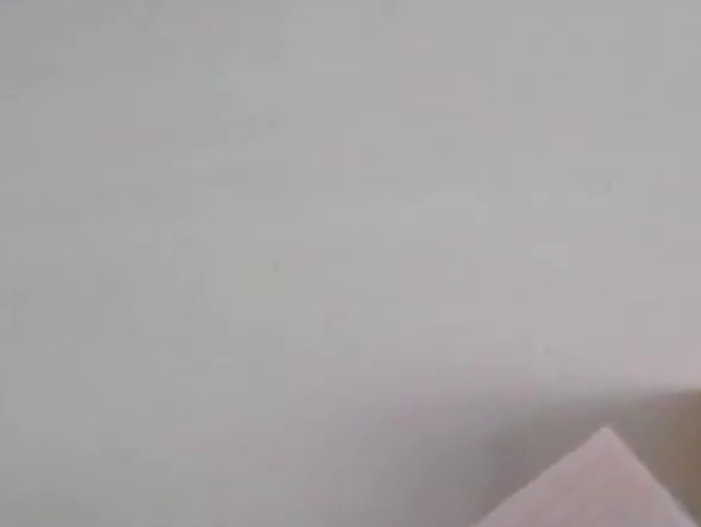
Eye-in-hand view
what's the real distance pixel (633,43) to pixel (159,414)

22.6 centimetres

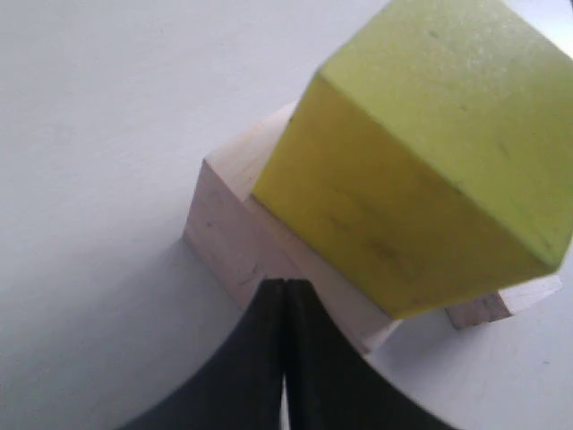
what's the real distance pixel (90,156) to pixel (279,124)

10.6 centimetres

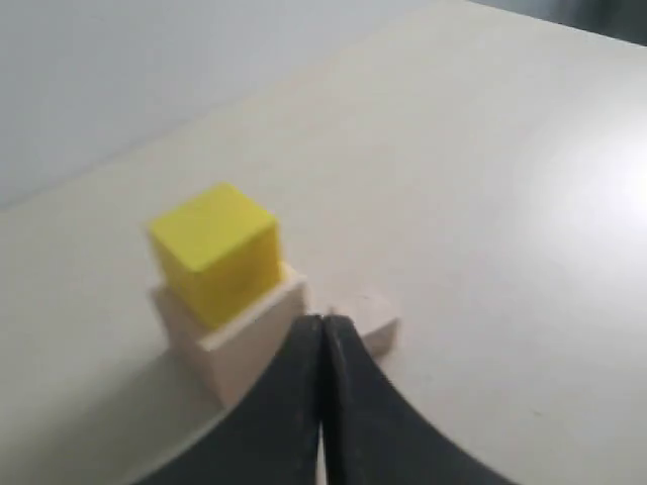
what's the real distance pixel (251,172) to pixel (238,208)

28.0 centimetres

